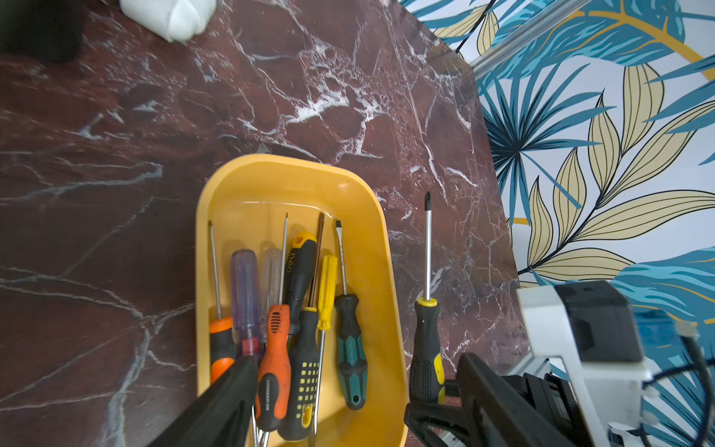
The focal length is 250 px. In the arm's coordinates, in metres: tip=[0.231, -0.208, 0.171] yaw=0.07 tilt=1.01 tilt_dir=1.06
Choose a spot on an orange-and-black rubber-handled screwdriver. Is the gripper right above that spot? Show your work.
Orange-and-black rubber-handled screwdriver: pixel (222, 345)
Where the gripper would land: (240, 336)
Offset right in the picture ≈ -0.012 m
Offset up in the picture ≈ -0.005 m
Picture right, in the arm's axes = (cos(yaw), sin(yaw)) = (cos(0.07), sin(0.07)) = (0.998, 0.070)
Picture up, in the arm's axes = (-sin(yaw), cos(yaw)) = (-0.070, 0.998)
Move = offset right × picture right + offset up × picture up = -0.012 × (0.998, 0.070) + (-0.005) × (-0.070, 0.998) = (-0.012, -0.006) m
Goal = tip + move = (0.231, -0.208) + (-0.012, -0.006) = (0.219, -0.214) m
Distance to move = √((-0.012)² + (-0.006)²) = 0.013 m
Lined up (within 0.02 m)? 0.013 < 0.02, so yes
